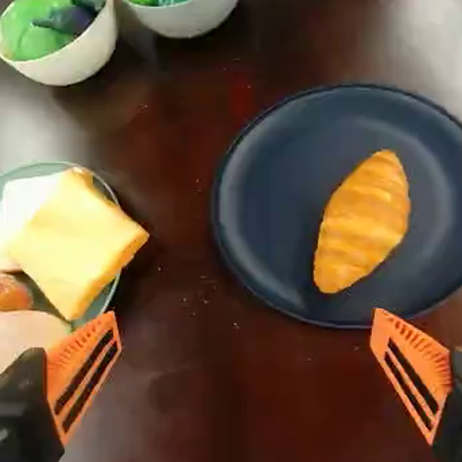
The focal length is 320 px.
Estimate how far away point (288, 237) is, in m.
0.314
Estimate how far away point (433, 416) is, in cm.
12.3
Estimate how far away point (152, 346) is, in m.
0.311
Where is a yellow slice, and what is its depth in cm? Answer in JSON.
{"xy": [77, 245], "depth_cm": 31.4}
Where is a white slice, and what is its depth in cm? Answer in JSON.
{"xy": [14, 212], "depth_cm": 36.5}
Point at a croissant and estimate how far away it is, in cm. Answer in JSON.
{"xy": [361, 222], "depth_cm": 26.2}
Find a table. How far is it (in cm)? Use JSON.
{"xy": [205, 459], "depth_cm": 26.9}
